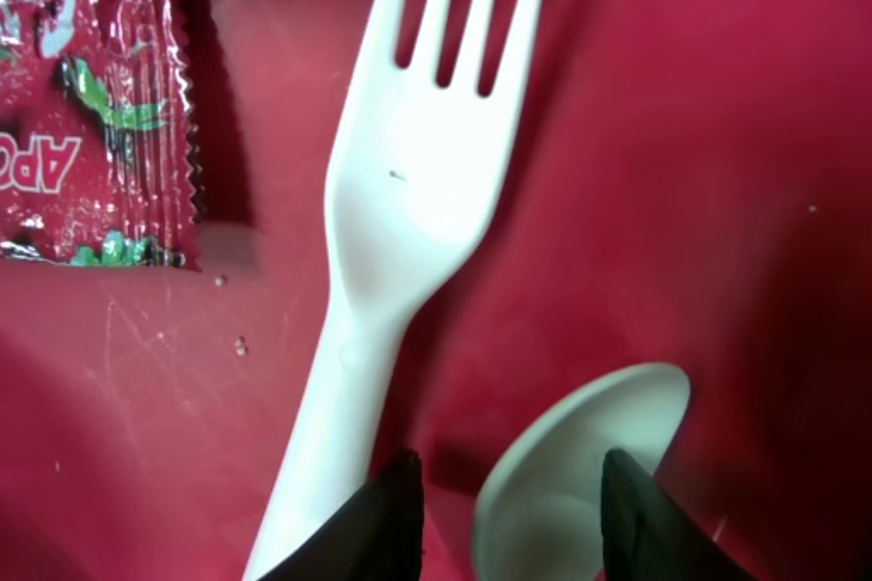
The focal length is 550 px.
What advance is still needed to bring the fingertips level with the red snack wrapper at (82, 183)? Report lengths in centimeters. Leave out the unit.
0.7

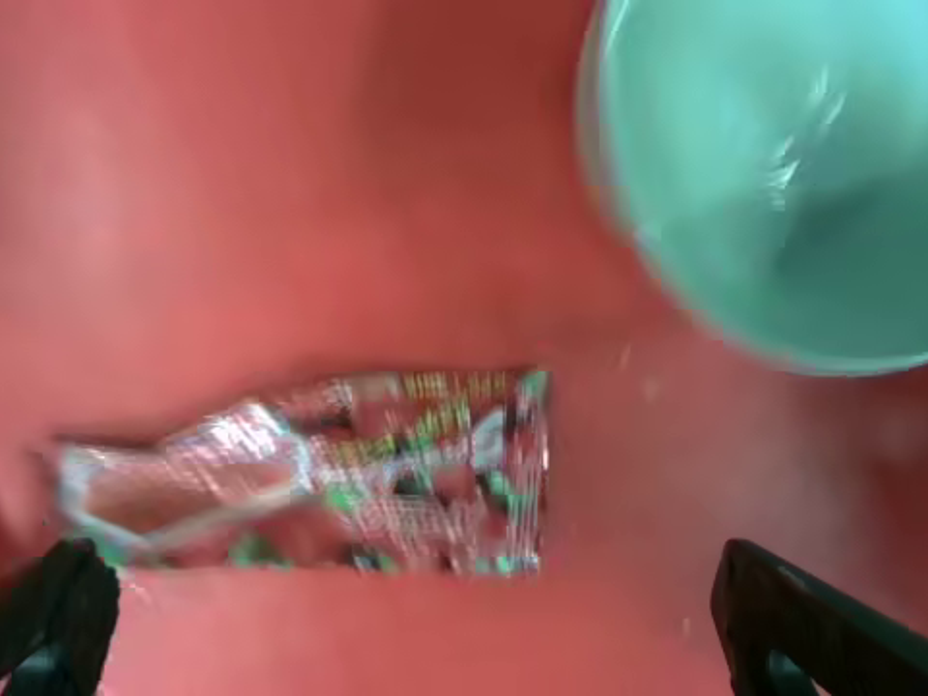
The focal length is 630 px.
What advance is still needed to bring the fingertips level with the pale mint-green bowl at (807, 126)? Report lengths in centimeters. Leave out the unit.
10.4

